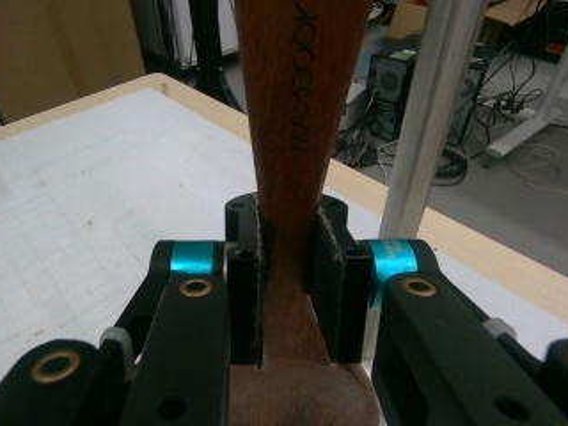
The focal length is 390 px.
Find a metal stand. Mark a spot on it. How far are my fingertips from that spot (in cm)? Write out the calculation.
Where the fingertips would meet: pixel (273, 235), depth ≈ 11.2 cm
Metal stand: pixel (446, 23), depth ≈ 14.3 cm
Ahead = object depth − fingertip depth = 14.3 − 11.2 = 3.1 cm
Right of the fingertips ≈ 6.7 cm
Down from the fingertips ≈ -7.7 cm
Distance = √(ahead² + right² + down²) = √(3.1² + 6.7² + (-7.7)²) = 10.7 cm
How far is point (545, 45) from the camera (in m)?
2.273
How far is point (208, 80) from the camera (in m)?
1.565
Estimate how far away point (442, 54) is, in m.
0.148
